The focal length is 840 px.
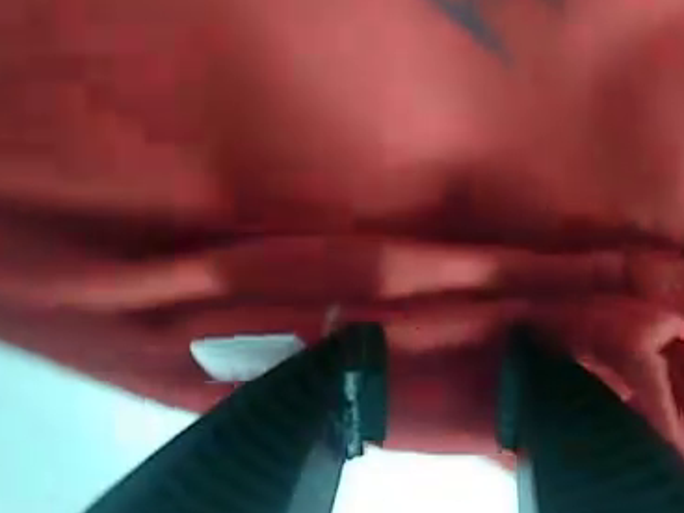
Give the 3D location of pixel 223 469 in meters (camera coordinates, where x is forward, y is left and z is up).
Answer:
(0.101, 0.014, -0.025)

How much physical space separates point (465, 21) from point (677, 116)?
0.037 m

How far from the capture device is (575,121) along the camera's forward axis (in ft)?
0.435

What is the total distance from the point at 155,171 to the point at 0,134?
1.01 inches

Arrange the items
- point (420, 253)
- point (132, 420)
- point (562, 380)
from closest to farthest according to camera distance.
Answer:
1. point (562, 380)
2. point (420, 253)
3. point (132, 420)

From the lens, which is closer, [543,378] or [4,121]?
[543,378]

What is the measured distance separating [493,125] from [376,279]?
0.110ft

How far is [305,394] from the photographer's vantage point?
4.59 inches

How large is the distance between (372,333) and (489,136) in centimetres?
3.7

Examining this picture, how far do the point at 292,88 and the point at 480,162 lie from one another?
0.109 ft

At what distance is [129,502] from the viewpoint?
0.311 ft

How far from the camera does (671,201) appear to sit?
0.136 metres

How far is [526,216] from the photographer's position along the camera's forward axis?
0.142 m

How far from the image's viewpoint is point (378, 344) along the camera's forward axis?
132mm

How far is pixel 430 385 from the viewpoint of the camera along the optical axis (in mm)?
149

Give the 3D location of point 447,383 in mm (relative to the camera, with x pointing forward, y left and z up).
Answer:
(149, -19, -22)

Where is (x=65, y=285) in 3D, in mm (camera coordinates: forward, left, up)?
(155, 49, -5)

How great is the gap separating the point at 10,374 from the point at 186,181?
0.083 meters

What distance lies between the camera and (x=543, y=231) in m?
0.143

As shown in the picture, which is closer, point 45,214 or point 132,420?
point 45,214

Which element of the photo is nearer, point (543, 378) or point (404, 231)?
point (543, 378)

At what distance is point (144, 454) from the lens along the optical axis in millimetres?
211

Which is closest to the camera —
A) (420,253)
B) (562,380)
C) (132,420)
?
(562,380)
